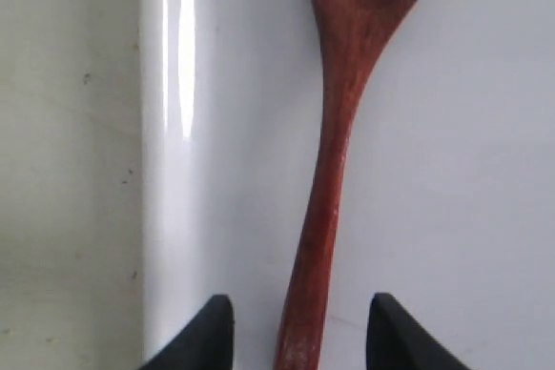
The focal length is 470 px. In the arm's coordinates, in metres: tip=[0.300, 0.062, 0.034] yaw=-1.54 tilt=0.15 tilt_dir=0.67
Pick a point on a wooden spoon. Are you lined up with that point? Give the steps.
Wooden spoon: pixel (355, 28)
Going straight down, the gripper lands at: (310, 278)
Error right in the image: about 0.010 m
Error up in the image: about 0.078 m
Image right, in the arm's axes = (cos(yaw), sin(yaw)) = (cos(-1.54), sin(-1.54)) = (0.031, -1.000)
Image up, in the arm's axes = (-sin(yaw), cos(yaw)) = (1.000, 0.031)
Move = error right * image right + error up * image up = 0.010 * (0.031, -1.000) + 0.078 * (1.000, 0.031) = (0.078, -0.008) m
Target = tip + move = (0.300, 0.062) + (0.078, -0.008) = (0.378, 0.054) m
Distance to move = sqrt(0.078^2 + (-0.008)^2) = 0.078 m
Lined up (within 0.02 m)? 0.078 >= 0.02, so no
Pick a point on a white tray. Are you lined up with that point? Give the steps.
White tray: pixel (475, 207)
Going straight down, the gripper lands at: (310, 278)
Error right in the image: about 0.052 m
Error up in the image: about 0.025 m
Image right, in the arm's axes = (cos(yaw), sin(yaw)) = (cos(-1.54), sin(-1.54)) = (0.031, -1.000)
Image up, in the arm's axes = (-sin(yaw), cos(yaw)) = (1.000, 0.031)
Move = error right * image right + error up * image up = 0.052 * (0.031, -1.000) + 0.025 * (1.000, 0.031) = (0.027, -0.051) m
Target = tip + move = (0.300, 0.062) + (0.027, -0.051) = (0.327, 0.011) m
Distance to move = sqrt(0.027^2 + (-0.051)^2) = 0.058 m
Lined up (within 0.02 m)? 0.058 >= 0.02, so no
